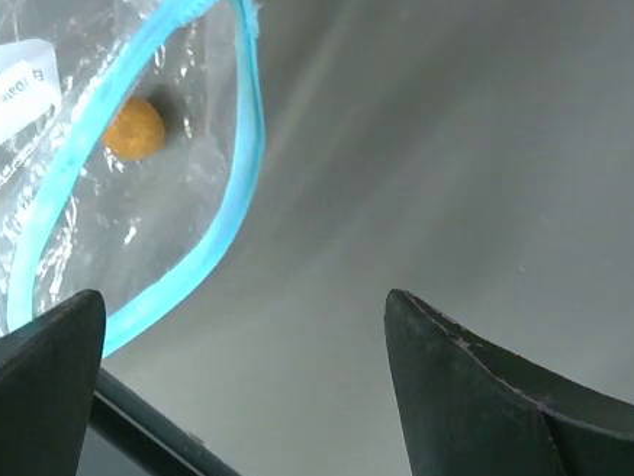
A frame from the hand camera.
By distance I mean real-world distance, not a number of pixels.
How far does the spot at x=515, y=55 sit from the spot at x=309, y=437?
roughly 6.8 inches
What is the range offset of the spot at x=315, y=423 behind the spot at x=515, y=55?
roughly 3.0 inches
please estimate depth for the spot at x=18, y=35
roughly 8.4 inches
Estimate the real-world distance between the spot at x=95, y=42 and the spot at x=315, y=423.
roughly 7.1 inches
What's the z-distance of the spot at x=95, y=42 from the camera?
roughly 8.1 inches
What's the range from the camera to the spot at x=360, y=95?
roughly 7.4 inches
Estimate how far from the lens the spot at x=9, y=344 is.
roughly 3.8 inches
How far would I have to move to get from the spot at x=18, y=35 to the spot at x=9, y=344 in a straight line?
roughly 6.6 inches
